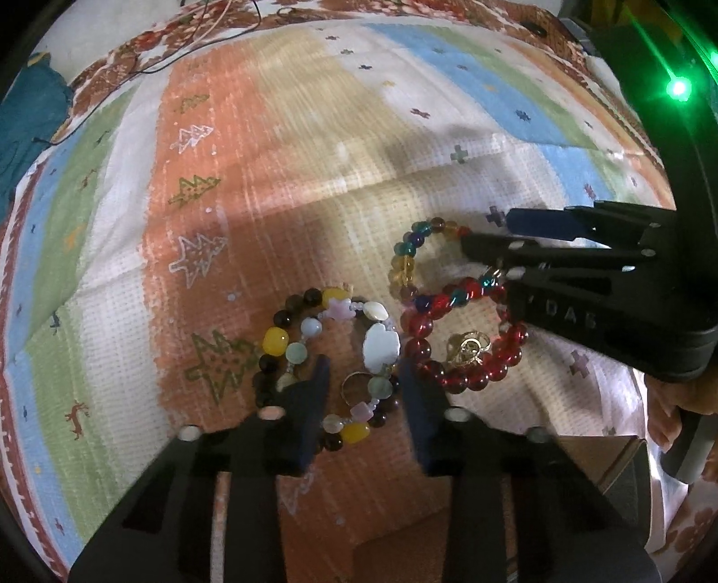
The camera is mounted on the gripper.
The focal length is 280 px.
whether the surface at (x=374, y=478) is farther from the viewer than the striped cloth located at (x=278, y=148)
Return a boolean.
False
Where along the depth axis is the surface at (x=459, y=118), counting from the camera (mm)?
198 millimetres
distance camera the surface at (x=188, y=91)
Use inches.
7.9 inches
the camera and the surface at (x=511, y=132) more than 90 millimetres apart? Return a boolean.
True
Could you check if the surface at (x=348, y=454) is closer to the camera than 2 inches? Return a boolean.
False
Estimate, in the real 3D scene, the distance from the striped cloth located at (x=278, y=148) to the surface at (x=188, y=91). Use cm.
19.1 centimetres
